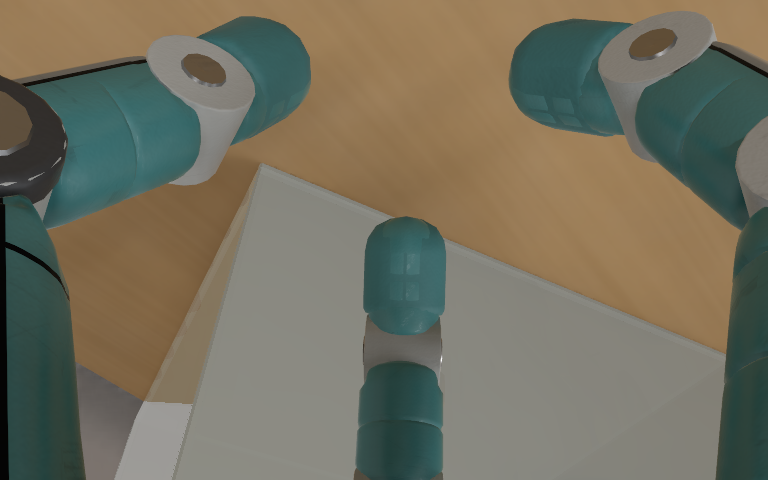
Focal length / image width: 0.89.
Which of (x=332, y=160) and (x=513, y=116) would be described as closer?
(x=513, y=116)

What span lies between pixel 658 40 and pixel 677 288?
304mm

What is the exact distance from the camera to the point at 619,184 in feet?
1.067

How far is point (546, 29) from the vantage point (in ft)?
0.379

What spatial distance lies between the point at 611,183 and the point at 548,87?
0.227m

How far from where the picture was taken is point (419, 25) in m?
0.274

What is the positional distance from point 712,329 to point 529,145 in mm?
175

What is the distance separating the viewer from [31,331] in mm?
62

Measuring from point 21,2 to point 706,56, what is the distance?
27.1cm

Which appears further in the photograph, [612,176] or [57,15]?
[612,176]

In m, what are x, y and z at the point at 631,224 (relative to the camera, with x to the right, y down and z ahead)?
(0.123, -0.008, 0.342)

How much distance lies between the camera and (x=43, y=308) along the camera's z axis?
0.212 ft

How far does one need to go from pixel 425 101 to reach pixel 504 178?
0.186ft

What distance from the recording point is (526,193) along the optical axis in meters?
0.331

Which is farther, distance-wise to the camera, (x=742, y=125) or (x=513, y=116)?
(x=513, y=116)

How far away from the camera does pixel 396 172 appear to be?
326 mm

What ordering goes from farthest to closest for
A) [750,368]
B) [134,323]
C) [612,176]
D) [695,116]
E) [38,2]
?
1. [134,323]
2. [612,176]
3. [38,2]
4. [695,116]
5. [750,368]

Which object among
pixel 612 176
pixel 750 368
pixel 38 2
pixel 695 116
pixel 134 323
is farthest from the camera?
pixel 134 323

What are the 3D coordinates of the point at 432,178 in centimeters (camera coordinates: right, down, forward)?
(2.3, -2.9, 32.7)

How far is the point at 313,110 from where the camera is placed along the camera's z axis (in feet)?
0.996

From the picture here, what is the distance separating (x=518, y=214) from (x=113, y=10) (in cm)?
20.3

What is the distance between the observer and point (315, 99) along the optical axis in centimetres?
30.0

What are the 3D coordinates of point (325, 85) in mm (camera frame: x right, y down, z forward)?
(-25, -66, 295)
